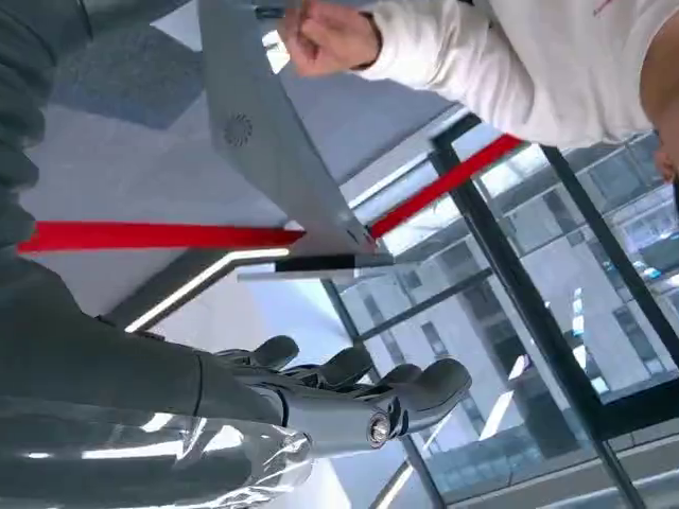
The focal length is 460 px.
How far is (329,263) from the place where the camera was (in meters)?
1.098

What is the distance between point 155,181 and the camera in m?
2.320

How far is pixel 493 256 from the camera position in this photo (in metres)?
3.500

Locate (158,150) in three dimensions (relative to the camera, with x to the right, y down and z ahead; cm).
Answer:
(-82.4, -47.7, 210.3)

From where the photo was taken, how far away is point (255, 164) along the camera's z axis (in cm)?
127.0

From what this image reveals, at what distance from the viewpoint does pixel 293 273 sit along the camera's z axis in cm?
107.6

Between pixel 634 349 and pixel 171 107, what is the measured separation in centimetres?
324.9

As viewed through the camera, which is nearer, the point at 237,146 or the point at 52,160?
the point at 237,146

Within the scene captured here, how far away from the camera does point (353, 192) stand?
382.1 centimetres

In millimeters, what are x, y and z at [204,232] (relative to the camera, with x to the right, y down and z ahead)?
(-297, -48, 1015)

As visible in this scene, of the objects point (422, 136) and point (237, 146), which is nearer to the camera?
point (237, 146)

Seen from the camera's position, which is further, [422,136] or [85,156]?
[422,136]

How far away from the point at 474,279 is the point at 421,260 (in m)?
0.463

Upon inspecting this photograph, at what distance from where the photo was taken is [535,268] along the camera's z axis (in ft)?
11.141

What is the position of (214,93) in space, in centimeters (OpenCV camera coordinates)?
(-35.7, -46.2, 132.2)

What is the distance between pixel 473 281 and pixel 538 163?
39.72 inches

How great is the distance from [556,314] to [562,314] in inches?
1.69

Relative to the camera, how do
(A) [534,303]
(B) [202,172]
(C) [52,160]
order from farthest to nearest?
(A) [534,303]
(B) [202,172]
(C) [52,160]

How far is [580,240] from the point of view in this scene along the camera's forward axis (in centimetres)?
324.2

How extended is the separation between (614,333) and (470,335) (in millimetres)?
1012

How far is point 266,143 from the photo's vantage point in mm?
1258

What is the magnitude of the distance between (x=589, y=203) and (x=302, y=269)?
281.4cm

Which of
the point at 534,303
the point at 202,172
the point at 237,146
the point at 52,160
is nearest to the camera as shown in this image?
the point at 237,146
